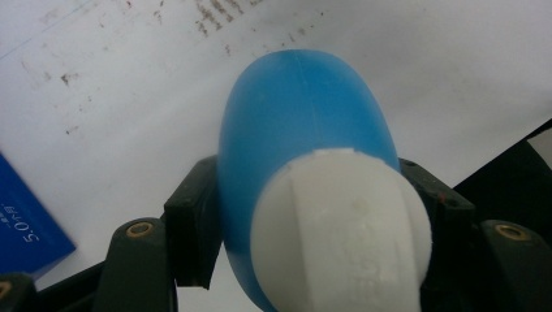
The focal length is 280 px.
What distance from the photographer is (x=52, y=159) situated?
0.228 m

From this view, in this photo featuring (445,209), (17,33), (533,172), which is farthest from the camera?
(533,172)

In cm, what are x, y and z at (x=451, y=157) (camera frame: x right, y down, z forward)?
(15.4, 0.1, 24.7)

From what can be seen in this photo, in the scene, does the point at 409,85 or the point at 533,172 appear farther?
the point at 533,172

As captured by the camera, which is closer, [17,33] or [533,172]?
[17,33]

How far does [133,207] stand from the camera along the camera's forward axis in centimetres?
23.3

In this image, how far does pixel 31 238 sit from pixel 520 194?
1.502 ft

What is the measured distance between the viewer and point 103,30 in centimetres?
22.7

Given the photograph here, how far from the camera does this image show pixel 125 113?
231 mm

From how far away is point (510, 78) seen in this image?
0.248 metres

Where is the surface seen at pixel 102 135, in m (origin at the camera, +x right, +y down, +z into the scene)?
(-0.143, -0.017, 0.230)

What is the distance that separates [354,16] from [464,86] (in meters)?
0.114

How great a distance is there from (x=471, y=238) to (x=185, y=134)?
209 mm

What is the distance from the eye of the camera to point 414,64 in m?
0.242

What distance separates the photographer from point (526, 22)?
0.247m

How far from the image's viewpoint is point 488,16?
24.5cm

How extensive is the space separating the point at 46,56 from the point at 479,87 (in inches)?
14.38
